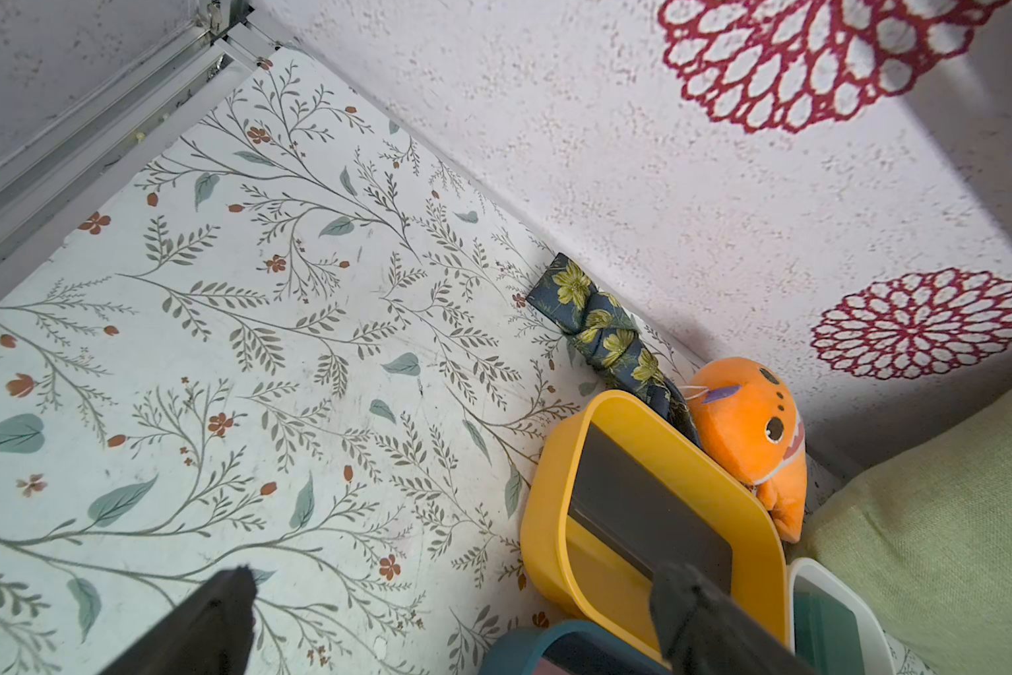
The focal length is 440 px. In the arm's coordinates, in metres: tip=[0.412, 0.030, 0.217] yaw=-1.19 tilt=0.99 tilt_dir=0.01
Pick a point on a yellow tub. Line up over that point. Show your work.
Yellow tub: pixel (548, 517)
Where the gripper would land: (296, 568)
Offset right in the image: about 0.152 m
Offset up in the image: about 0.029 m
Image right, in the arm's axes = (cos(yaw), sin(yaw)) = (cos(-1.19), sin(-1.19)) = (0.372, -0.928)
Image up, in the arm's axes = (-sin(yaw), cos(yaw)) = (0.928, 0.372)
Move = offset right * image right + offset up * image up = 0.152 * (0.372, -0.928) + 0.029 * (0.928, 0.372) = (0.083, -0.130) m
Goal = tip + move = (0.412, 0.030) + (0.083, -0.130) = (0.495, -0.100) m
Distance to move = sqrt(0.083^2 + (-0.130)^2) = 0.154 m
Lined up to begin with (within 0.02 m)? 0.154 >= 0.02, so no
